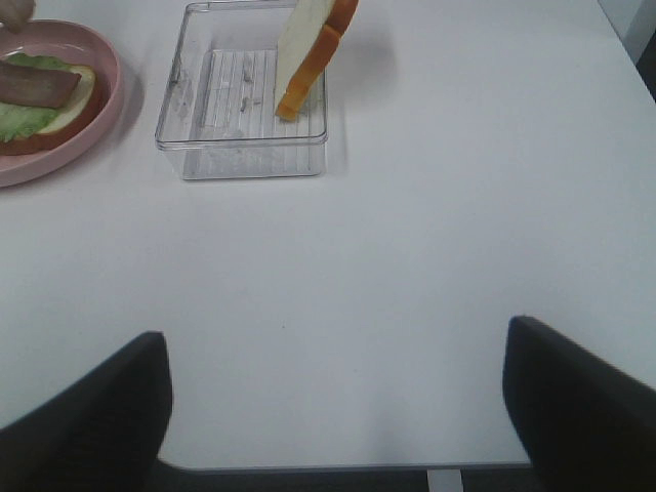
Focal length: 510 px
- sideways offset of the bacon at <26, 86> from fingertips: left by 255 mm
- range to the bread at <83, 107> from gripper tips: 416 mm
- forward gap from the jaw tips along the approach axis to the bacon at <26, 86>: 369 mm
